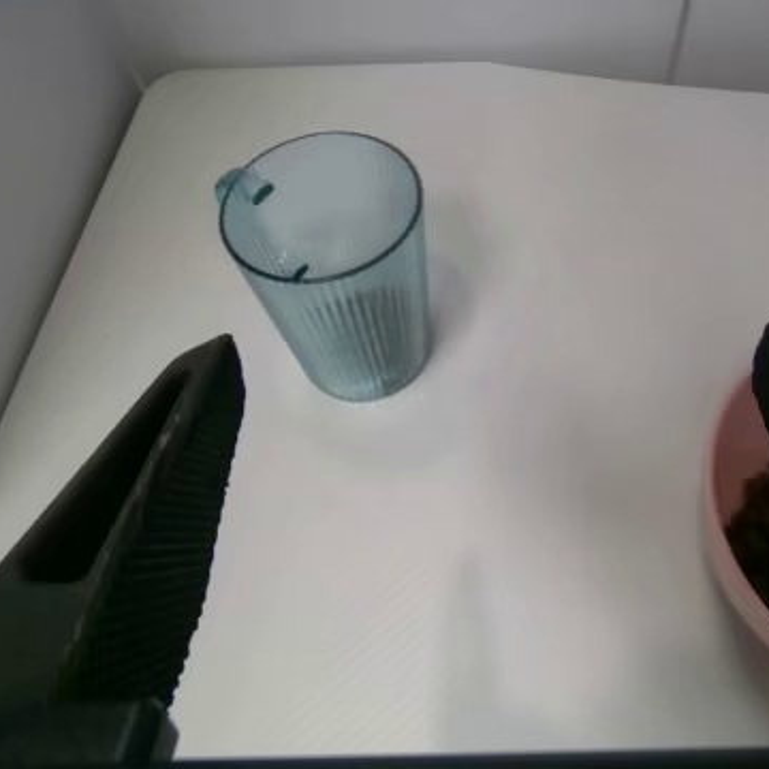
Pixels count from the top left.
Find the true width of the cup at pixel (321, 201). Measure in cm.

7.3 cm

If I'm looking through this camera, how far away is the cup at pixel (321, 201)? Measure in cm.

33.0 cm

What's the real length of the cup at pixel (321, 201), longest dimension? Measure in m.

0.122 m

